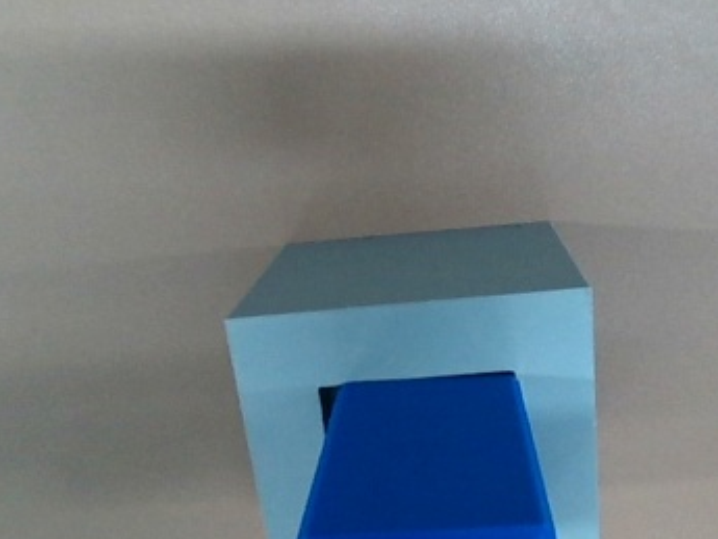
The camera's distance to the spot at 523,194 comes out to 0.27 m.
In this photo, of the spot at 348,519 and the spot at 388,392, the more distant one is the spot at 388,392.
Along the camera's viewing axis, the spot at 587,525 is 0.21 m out.
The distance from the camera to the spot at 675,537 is 0.29 m.
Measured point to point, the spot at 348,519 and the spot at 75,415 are 0.19 m apart.
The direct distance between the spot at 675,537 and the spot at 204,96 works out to 0.24 m.
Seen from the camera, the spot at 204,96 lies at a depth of 0.27 m.
